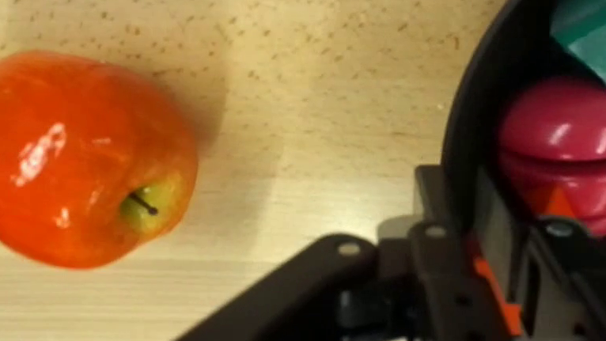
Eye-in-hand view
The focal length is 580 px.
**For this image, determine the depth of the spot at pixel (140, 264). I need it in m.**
The spot at pixel (140, 264) sits about 0.29 m away.

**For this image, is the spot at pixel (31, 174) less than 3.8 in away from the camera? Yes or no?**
no

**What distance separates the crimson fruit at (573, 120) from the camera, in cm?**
17 cm, roughly.

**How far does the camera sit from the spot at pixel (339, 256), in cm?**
I'd estimate 12 cm.

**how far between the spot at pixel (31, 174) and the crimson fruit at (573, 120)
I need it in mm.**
171 mm or so.

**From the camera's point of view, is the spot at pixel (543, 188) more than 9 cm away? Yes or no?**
yes

